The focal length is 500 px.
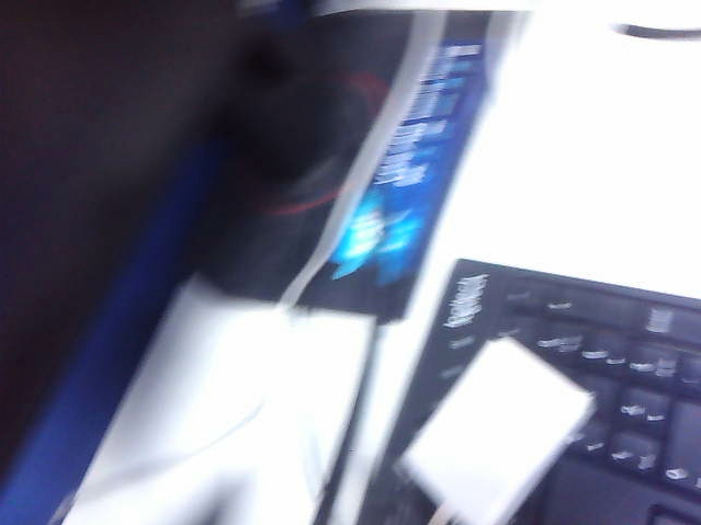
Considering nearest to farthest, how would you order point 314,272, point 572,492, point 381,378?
point 572,492, point 381,378, point 314,272

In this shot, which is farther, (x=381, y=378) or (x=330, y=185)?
(x=330, y=185)

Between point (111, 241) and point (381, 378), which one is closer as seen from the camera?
point (111, 241)

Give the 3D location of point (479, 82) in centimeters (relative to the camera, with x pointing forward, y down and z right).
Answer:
(33.7, -12.2, 8.8)

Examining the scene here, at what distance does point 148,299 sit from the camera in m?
0.386

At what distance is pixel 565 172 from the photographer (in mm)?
288

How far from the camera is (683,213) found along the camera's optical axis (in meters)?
0.249

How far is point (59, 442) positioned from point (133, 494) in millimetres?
66

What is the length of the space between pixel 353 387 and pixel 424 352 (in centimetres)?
5.2

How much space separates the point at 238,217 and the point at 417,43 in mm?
190

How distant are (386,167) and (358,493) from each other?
0.669ft

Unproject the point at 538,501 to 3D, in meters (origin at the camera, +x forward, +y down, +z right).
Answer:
(0.208, 0.100, 0.079)

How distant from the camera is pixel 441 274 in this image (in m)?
0.298

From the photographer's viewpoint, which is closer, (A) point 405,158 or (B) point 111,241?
(B) point 111,241

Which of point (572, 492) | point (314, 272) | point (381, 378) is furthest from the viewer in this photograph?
point (314, 272)

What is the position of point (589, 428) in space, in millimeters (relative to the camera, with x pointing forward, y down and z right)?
(210, 70, 101)

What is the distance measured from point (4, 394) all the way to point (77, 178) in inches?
3.52

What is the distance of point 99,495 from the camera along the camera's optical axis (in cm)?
35.2

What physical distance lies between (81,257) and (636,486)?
0.792ft

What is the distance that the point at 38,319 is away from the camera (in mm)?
201

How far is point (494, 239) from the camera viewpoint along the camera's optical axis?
0.957ft

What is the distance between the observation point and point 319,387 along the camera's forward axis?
30.1 cm

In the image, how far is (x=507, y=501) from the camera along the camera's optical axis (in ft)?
0.601
